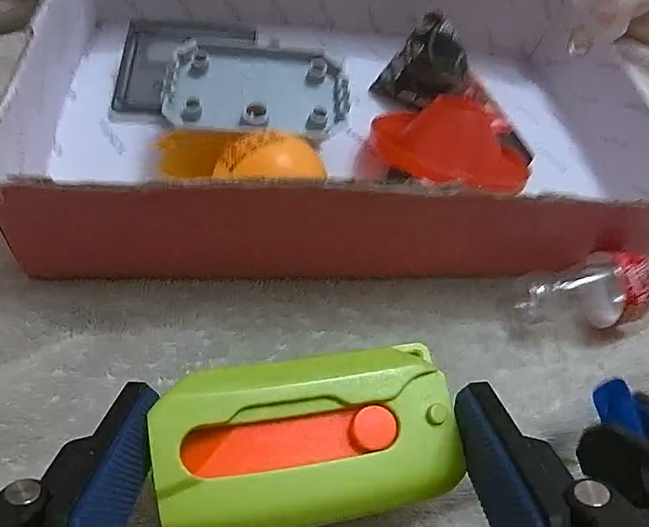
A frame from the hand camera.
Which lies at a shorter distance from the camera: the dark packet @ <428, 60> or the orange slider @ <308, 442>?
orange slider
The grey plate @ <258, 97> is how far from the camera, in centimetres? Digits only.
17.9
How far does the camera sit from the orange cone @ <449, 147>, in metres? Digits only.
0.188
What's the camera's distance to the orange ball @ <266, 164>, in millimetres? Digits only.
153
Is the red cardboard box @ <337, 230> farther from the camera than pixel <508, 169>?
Nope
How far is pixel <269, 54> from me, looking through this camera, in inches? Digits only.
7.4
